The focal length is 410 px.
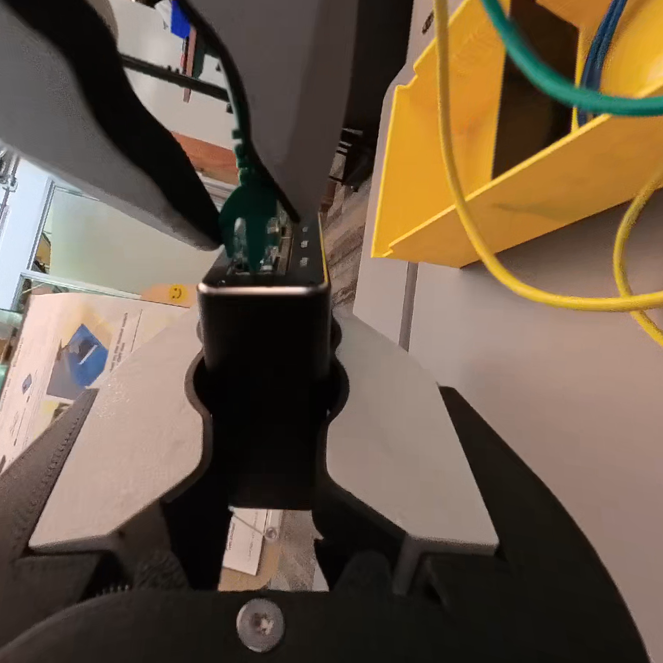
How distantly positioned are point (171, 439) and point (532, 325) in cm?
36.2

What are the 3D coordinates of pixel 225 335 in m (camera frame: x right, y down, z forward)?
(-0.023, 0.001, 0.083)

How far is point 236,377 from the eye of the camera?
0.289 feet

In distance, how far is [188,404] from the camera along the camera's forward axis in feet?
0.277

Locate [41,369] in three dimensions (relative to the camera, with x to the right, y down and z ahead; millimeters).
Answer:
(-386, 50, 491)

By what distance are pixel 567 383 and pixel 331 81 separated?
332 millimetres

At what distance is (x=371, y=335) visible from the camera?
0.372ft

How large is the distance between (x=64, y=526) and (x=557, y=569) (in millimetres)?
74

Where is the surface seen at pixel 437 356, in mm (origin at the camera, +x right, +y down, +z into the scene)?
(114, 30, 483)

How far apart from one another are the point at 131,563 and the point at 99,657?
16 millimetres

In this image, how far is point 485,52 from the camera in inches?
17.17

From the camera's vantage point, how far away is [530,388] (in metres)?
0.365

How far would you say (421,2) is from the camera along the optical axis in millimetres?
833

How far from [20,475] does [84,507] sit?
1.5 cm

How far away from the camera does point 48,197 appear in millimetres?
3575

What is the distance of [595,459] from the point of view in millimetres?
306

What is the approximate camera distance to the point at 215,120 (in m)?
4.393
